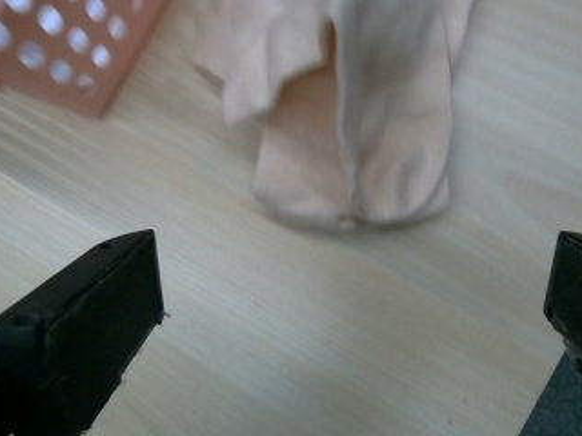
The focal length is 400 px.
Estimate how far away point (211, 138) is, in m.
0.19
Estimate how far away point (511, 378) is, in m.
0.17
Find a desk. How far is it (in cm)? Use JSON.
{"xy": [295, 346], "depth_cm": 18.5}
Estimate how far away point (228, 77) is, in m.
0.19
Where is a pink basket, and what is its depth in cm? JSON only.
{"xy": [68, 49], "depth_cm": 16.0}
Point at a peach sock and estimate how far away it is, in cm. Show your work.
Location: (359, 117)
Edge pixels: (224, 115), (451, 115)
Size in pixels = 451 - 224 = 227 px
Actual size ≈ 10.7 cm
Depth = focal length · actual size / size in pixels = 400 · 10.7 / 227 = 18.9 cm
